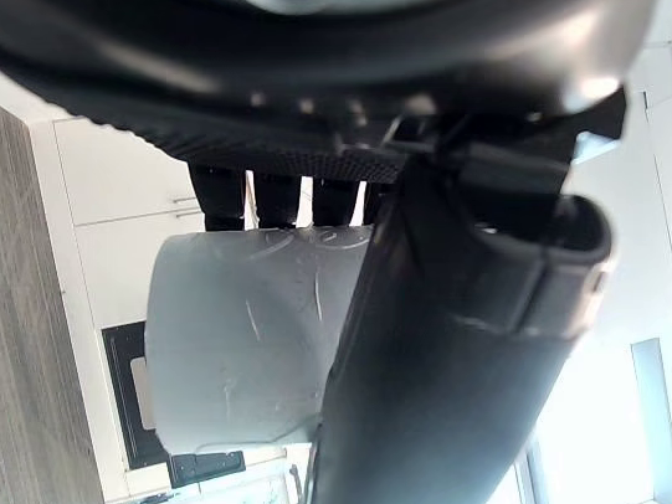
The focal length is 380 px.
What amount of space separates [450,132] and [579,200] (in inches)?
0.88

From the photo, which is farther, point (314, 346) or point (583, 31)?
point (314, 346)

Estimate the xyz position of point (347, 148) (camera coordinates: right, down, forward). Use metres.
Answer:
(0.002, -0.016, 0.060)

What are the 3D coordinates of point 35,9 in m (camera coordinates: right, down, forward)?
(-0.036, -0.029, 0.047)

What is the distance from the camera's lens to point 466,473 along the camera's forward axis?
65 mm

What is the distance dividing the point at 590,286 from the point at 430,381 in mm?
27

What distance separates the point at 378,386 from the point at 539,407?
0.026 m

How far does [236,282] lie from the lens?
99 mm

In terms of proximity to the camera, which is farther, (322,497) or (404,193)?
(322,497)

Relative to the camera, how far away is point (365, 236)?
0.103 m

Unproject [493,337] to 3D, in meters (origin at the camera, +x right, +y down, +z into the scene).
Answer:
(0.023, 0.012, 0.053)

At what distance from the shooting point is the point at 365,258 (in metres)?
0.065

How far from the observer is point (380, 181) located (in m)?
0.095

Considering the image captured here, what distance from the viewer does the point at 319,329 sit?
0.094 meters

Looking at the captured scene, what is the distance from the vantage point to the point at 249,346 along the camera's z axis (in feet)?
0.308

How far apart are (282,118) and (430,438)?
0.056 m

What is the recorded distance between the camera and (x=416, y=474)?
6.6cm

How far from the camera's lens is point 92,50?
5.0 cm

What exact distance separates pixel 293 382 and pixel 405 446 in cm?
3.5

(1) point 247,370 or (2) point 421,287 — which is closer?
(2) point 421,287
